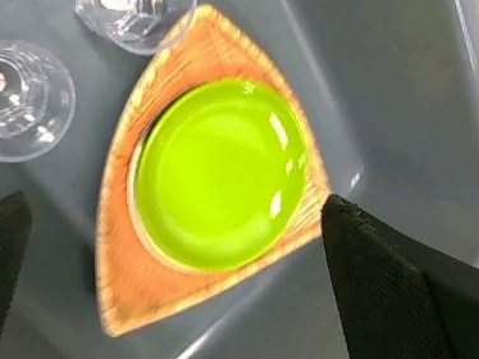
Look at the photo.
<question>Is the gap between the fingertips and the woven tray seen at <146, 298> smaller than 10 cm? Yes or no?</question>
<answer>No</answer>
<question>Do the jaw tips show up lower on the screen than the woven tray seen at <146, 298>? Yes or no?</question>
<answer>No</answer>
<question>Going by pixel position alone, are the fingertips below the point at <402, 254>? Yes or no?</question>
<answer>No</answer>
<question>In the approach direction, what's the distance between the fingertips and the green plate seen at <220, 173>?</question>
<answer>15.1 cm</answer>
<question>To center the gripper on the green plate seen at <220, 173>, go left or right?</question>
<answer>Right</answer>
